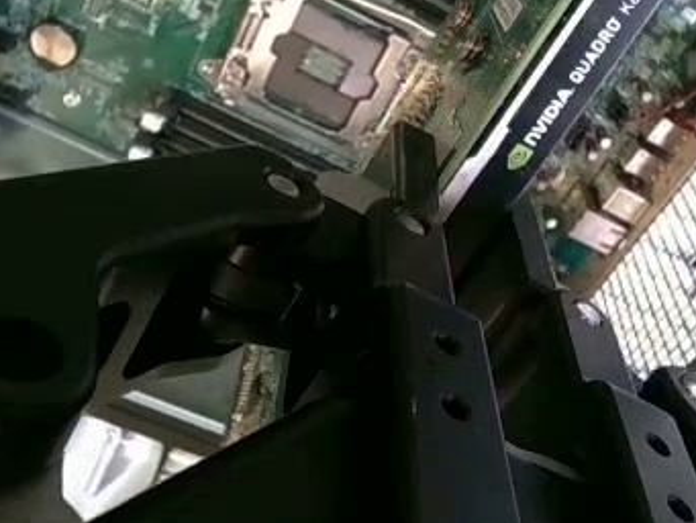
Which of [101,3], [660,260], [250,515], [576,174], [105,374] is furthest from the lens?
[576,174]

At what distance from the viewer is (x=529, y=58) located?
0.12 meters

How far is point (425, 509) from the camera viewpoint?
67 mm

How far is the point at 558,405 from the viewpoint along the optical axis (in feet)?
0.34

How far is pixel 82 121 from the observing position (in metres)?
0.40

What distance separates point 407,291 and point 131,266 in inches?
1.21

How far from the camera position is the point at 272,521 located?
0.231ft

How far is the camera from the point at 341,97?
376 millimetres

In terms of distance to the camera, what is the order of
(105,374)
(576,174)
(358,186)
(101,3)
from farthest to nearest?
(576,174) → (101,3) → (358,186) → (105,374)

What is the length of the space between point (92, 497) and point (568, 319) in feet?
1.43

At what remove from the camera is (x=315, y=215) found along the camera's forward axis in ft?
0.35

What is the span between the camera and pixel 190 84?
1.254ft

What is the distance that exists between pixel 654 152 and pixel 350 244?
0.29m

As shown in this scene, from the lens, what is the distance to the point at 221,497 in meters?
0.07

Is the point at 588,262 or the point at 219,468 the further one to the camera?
the point at 588,262

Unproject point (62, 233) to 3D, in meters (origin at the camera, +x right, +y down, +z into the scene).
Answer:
(-0.028, -0.003, 0.083)

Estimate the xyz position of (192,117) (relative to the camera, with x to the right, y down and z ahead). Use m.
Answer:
(-0.073, -0.069, 0.390)

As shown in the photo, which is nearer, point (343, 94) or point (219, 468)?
point (219, 468)

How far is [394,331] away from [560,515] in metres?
0.03

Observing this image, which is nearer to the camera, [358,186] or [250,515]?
[250,515]

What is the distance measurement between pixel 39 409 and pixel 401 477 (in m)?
0.03

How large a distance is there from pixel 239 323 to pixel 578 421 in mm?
45

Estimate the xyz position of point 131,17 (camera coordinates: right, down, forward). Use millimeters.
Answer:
(-97, -110, 367)
